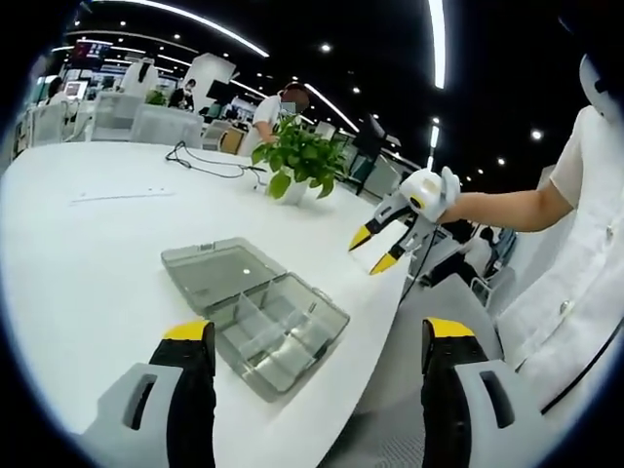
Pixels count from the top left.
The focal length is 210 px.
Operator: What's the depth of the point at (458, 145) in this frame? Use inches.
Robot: 140.7 inches from the camera.
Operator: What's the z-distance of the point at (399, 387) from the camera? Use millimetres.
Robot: Roughly 202 millimetres.
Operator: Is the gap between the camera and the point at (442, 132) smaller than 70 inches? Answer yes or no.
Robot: No.
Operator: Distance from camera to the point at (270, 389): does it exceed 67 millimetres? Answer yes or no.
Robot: Yes.
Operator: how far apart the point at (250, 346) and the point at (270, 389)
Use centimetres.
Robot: 4.8 centimetres
